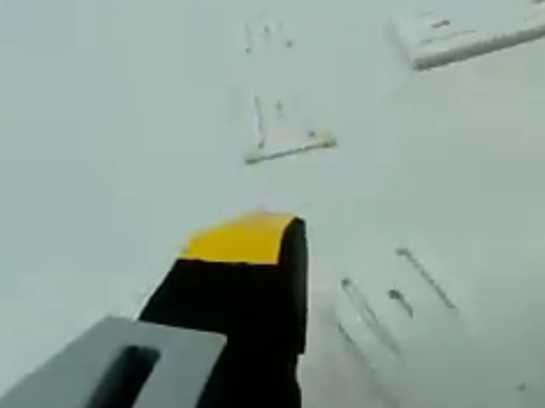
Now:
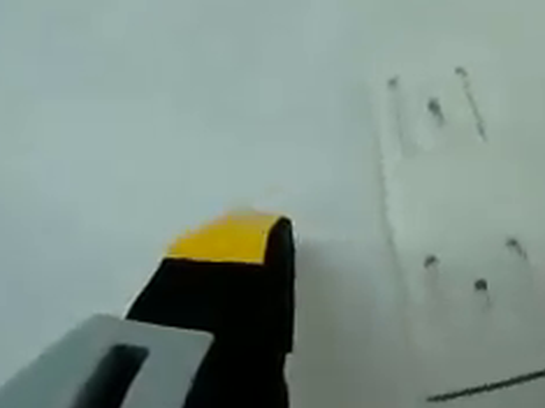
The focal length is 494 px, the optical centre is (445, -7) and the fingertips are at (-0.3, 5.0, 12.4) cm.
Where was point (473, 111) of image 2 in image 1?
[431, 285]
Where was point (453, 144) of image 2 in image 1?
[426, 320]
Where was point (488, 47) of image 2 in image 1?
[415, 219]
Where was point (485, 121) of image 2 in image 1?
[446, 289]
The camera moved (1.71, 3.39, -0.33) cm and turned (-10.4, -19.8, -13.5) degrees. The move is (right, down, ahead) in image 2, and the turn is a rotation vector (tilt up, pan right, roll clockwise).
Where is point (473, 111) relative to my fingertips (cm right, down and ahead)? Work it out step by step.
In image 1: (431, 285)
Lens distortion: too large to triangulate
Depth by eye ≈ 15.9 cm
Right of the camera = (x - centre x) × depth / focal length = (473 - 445) × 15.9 / 494 = 0.9 cm
Down from the camera = (y - centre y) × depth / focal length = (111 - (-7)) × 15.9 / 494 = 3.8 cm
Offset = (right, down, depth) - fingertips = (0.9, 3.8, 15.9) - (-0.3, 5.0, 12.4) = (1.2, -1.2, 3.5) cm
Would the fingertips close on that exact spot? no
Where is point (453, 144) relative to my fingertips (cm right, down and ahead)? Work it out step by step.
In image 1: (426, 320)
Lens distortion: too large to triangulate
Depth by eye ≈ 15.0 cm
Right of the camera ≈ 0.2 cm
Down from the camera ≈ 4.8 cm
Offset = (right, down, depth) - fingertips = (0.2, 4.8, 15.0) - (-0.3, 5.0, 12.4) = (0.5, -0.2, 2.6) cm
Would the fingertips close on that exact spot? no
